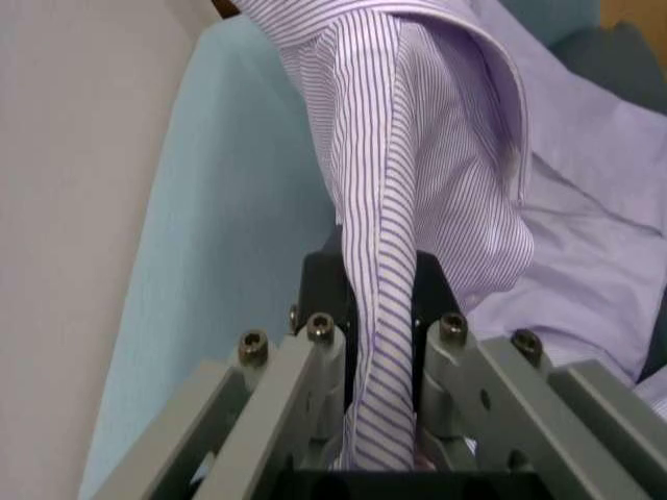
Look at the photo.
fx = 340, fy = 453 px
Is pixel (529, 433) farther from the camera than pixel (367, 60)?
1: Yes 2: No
2
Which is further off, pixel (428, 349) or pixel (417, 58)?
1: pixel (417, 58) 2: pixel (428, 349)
1
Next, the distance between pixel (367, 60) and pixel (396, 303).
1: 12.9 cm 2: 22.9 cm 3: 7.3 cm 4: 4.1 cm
3
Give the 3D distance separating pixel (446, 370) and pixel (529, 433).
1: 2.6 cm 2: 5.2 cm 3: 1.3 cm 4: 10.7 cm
1
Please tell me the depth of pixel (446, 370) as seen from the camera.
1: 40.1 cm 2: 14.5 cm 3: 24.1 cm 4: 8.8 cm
4
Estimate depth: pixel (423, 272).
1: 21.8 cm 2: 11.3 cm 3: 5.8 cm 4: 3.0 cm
2
